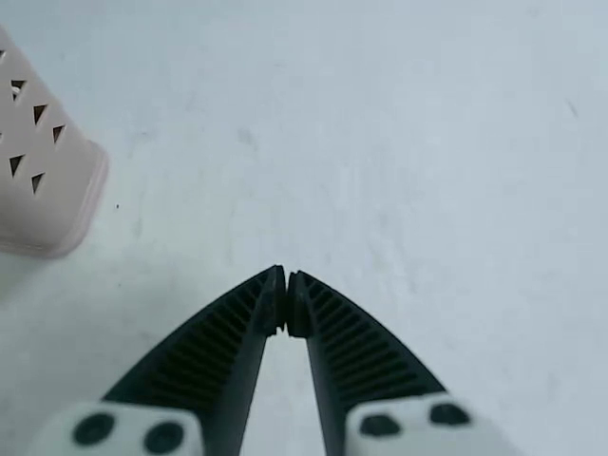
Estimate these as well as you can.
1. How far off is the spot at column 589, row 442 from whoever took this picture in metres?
0.194 metres
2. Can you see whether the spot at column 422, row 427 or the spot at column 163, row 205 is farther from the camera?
The spot at column 163, row 205
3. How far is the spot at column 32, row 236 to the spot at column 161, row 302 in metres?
0.067 metres
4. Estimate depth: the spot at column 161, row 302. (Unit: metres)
0.219 metres
